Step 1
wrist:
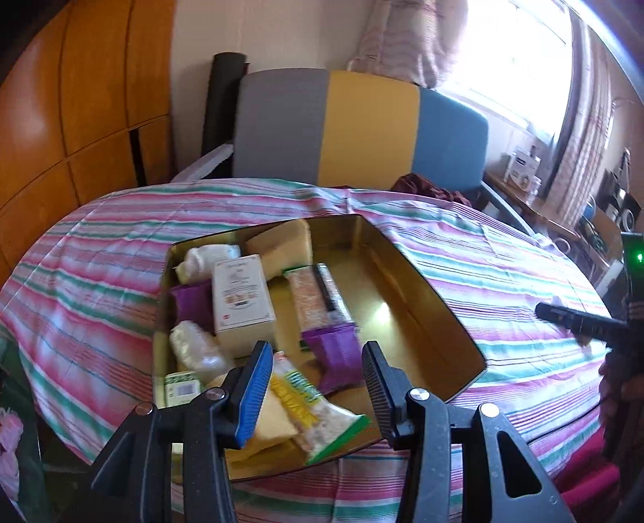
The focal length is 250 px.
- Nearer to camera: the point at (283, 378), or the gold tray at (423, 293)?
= point at (283, 378)
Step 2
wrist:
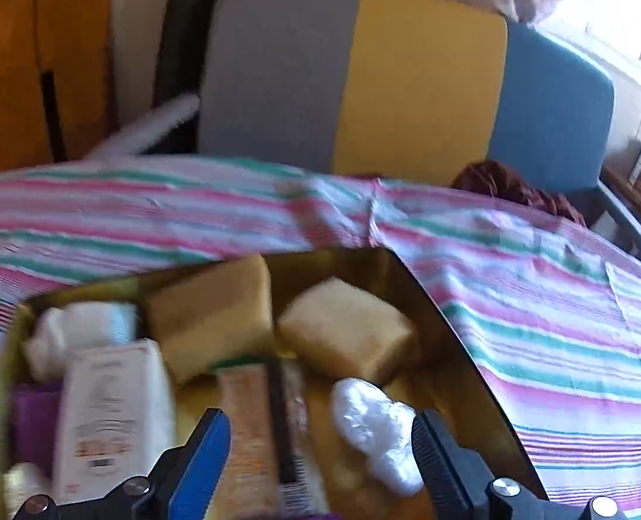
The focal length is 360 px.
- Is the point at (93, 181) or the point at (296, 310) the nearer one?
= point at (296, 310)
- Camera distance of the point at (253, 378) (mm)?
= 194
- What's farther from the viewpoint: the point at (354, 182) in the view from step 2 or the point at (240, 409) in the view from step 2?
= point at (354, 182) in the view from step 2
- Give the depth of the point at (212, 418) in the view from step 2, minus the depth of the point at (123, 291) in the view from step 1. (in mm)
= -178
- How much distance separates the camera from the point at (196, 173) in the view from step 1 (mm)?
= 658
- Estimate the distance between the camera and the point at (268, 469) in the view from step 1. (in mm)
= 154
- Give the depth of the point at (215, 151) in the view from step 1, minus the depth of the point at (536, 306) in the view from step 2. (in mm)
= 507
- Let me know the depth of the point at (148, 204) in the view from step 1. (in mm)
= 458
